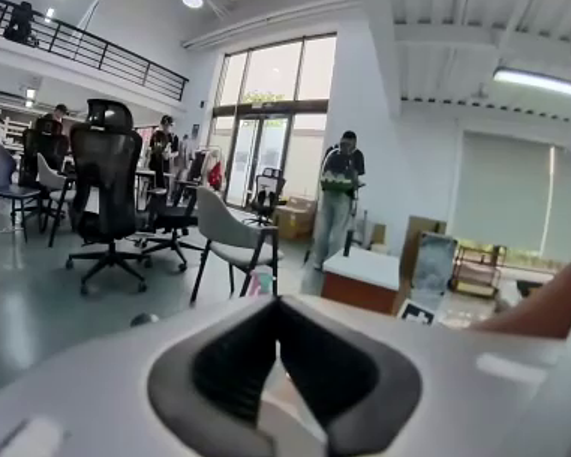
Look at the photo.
Guess how far pixel (255,3) is from the lens. Use m. Digits only.
3.84
Guess how far pixel (137,110) is from the lens. Use m. Digits only.
4.82
Guess how far pixel (352,51) is from the lens. Use m. Digits only.
3.52
Guess how far pixel (466,206) is from the lens. Use m. Digits only.
3.20
Guess how far pixel (328,77) is from the lens. Use m. Digits only.
4.09
Guess how far pixel (345,66) is from the lens. Use m. Digits only.
3.64
Using depth, how far is pixel (352,51) from pixel (345,66) (m)? Digits only.
0.37
